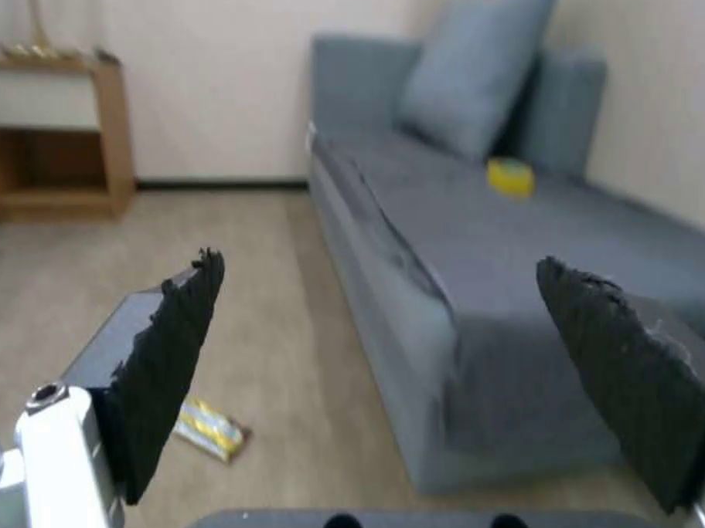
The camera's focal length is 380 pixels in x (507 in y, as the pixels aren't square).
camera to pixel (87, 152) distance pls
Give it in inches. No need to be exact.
65 inches
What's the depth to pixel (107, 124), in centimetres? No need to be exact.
145 centimetres
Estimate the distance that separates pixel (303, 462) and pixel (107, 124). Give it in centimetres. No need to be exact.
132 centimetres
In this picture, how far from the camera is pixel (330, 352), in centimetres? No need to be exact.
100 centimetres
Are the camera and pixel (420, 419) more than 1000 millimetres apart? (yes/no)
no
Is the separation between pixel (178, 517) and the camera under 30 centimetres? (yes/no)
no
